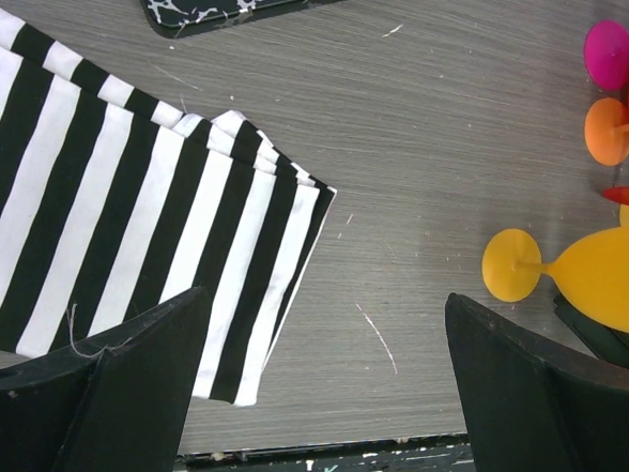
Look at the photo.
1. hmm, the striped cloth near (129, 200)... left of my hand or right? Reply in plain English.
To reach the striped cloth near (129, 200), the hand has to go left.
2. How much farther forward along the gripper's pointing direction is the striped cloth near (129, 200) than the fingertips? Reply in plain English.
Counting only the direction the gripper points, the striped cloth near (129, 200) is ahead of the jaw tips by 0.137 m.
